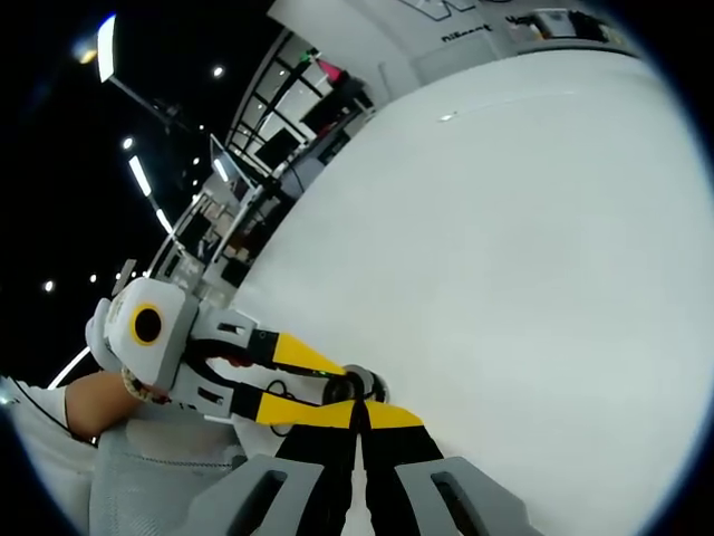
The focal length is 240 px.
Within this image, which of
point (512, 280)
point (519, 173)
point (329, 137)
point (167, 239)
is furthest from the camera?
point (167, 239)

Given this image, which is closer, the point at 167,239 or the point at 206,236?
the point at 206,236

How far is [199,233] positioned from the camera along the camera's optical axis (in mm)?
2946

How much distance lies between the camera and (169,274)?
4.06 metres

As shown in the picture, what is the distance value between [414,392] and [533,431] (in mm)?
73

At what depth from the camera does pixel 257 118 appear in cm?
326.7

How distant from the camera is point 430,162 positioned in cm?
26.8

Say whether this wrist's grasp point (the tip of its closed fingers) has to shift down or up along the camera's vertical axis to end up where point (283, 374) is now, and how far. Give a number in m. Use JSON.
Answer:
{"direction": "down", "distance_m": 0.029}

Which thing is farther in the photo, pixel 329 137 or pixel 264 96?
pixel 264 96

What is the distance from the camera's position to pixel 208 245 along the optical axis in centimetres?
309.4

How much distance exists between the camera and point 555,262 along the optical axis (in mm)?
104

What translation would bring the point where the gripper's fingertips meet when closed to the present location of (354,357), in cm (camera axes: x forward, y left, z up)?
(4.6, 0.8, 0.7)

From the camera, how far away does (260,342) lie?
0.14 meters

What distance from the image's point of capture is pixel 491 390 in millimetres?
97

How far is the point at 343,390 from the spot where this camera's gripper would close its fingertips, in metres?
0.02

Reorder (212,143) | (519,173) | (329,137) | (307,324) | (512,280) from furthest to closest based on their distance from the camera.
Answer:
(329,137) → (212,143) → (307,324) → (519,173) → (512,280)

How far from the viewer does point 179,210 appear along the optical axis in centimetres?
388.8

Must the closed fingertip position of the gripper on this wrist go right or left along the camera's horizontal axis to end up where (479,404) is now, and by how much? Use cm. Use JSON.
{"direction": "right", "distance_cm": 5.6}

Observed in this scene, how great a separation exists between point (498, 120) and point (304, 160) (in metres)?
1.95

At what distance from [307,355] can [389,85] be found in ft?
6.42

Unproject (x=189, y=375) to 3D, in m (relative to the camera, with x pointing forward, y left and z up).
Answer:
(0.122, 0.117, -0.063)

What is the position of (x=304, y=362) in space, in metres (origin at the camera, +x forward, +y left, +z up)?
(0.135, 0.034, -0.047)

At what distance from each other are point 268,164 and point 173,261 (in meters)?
3.76

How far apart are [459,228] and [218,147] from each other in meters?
0.70

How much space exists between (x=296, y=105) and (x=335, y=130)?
6.459 feet

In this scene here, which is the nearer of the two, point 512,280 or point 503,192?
point 512,280

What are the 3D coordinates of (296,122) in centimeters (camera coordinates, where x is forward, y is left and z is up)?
(321.3, 108.1, 275.1)
